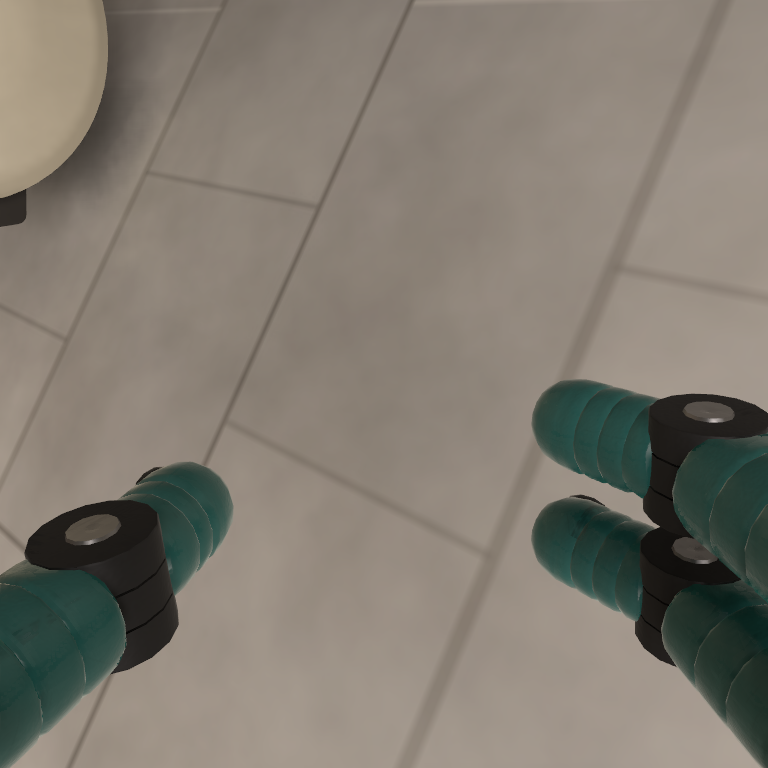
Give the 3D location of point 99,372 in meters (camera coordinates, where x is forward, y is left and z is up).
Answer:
(0.531, 0.213, 0.009)

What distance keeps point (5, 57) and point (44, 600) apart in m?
0.514

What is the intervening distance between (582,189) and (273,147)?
0.235 metres

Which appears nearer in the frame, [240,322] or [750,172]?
[750,172]

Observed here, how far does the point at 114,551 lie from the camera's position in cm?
9.7

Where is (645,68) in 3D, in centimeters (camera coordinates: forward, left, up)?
(36.1, -13.3, 16.1)

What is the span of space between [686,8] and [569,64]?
2.40 inches

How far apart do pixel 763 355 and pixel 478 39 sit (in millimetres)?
256

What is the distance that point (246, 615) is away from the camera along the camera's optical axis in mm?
395

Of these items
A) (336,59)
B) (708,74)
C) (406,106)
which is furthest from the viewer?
(336,59)

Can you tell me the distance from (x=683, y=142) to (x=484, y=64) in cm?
13.6

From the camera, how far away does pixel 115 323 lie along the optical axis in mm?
537

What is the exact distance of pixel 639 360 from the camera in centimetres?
32.0

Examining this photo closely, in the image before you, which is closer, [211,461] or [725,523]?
[725,523]

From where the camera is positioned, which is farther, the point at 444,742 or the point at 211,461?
the point at 211,461

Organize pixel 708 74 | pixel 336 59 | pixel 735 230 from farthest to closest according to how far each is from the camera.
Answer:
pixel 336 59, pixel 708 74, pixel 735 230

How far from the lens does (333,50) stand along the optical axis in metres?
0.494

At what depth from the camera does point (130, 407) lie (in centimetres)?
50.0

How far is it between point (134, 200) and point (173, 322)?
5.34 inches

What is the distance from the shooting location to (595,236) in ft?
1.145

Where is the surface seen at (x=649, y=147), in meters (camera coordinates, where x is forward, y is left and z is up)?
(0.347, -0.130, 0.116)

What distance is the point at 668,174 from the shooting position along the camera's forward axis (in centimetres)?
33.8

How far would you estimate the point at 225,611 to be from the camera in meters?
0.404
